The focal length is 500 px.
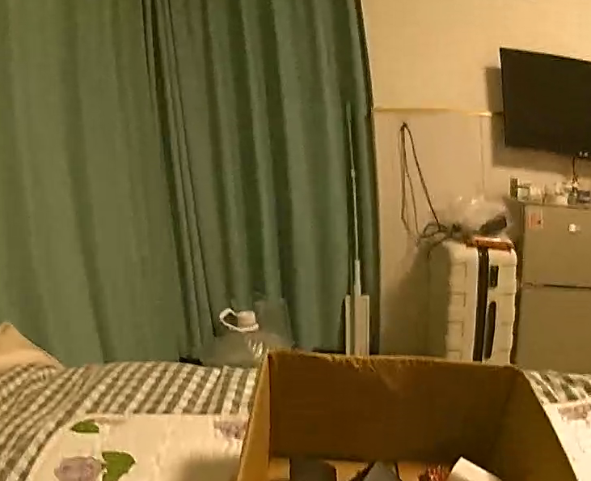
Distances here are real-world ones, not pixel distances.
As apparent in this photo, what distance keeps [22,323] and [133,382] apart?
88.2cm

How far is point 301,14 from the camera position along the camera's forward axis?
2164 mm

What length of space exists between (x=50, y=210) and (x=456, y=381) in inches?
52.06

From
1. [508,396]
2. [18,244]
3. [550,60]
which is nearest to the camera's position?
[508,396]

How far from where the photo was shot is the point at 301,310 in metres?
2.303

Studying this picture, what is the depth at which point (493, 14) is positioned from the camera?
1.964m

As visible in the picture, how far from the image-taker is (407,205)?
84.66 inches

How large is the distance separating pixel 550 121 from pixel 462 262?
826 millimetres

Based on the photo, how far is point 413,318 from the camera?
2.201 meters

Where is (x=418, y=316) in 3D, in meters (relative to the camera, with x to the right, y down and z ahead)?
(0.558, 0.322, 2.197)

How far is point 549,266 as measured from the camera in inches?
66.35

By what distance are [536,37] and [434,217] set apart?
994 mm

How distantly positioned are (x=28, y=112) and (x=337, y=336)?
1.658 m

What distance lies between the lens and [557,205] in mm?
1673

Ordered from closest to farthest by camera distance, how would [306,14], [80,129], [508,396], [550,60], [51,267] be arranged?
[508,396]
[51,267]
[80,129]
[550,60]
[306,14]

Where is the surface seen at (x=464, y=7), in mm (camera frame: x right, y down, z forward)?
(764, -1081, 1986)

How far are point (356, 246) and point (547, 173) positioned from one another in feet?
3.102

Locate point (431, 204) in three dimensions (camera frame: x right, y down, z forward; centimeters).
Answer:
(58.8, -17.5, 212.5)

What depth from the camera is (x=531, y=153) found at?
6.569 ft

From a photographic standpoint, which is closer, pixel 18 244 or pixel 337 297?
pixel 18 244

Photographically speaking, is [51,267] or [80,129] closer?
[51,267]

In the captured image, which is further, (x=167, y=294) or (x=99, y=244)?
(x=167, y=294)

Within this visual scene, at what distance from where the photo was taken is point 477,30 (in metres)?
1.992
